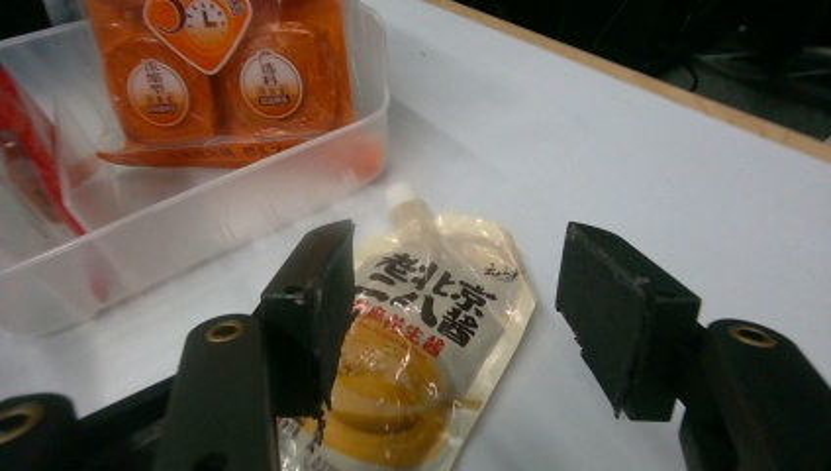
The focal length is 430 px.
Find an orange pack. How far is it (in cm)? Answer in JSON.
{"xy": [226, 69], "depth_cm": 24.0}
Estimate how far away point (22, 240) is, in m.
0.189
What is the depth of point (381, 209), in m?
0.255
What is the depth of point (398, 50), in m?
0.404
